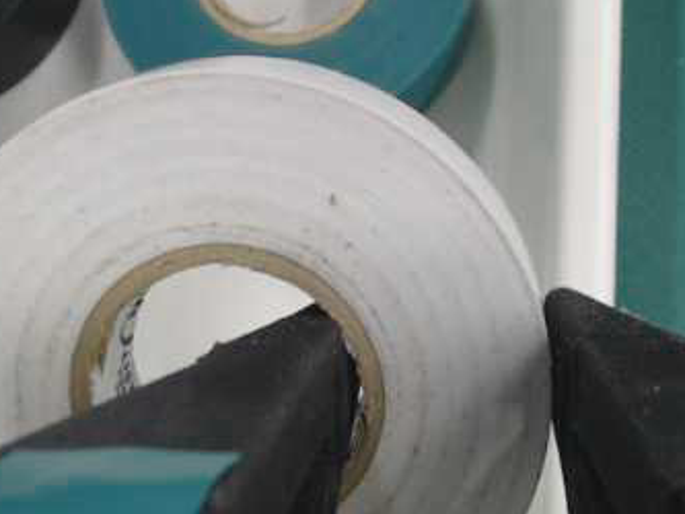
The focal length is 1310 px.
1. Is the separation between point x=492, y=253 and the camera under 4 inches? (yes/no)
no
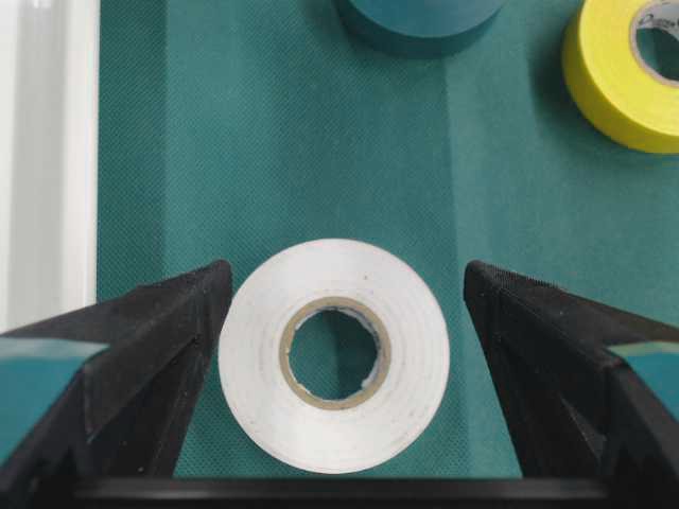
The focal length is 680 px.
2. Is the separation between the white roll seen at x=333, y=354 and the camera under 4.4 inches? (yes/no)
no
